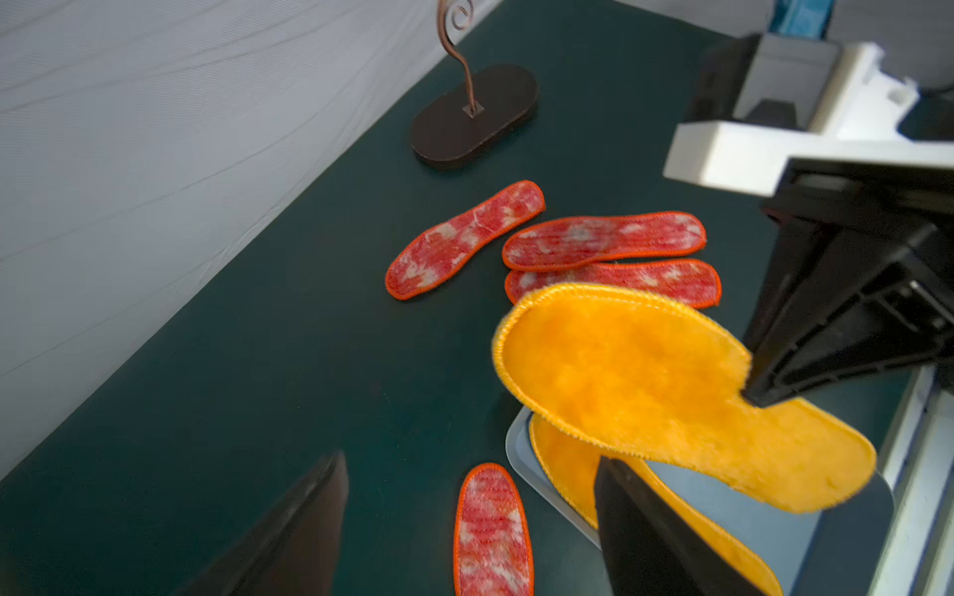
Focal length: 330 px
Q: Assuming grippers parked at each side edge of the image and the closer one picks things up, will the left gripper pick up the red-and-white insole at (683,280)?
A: no
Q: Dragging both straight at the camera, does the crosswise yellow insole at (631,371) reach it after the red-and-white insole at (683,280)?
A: no
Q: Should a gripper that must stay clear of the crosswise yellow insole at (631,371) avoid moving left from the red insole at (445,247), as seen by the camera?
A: no
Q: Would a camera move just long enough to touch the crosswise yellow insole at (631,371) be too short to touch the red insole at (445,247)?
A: yes
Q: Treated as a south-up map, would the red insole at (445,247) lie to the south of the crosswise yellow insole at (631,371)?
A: yes
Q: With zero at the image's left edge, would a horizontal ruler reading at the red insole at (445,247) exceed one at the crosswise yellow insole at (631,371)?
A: no
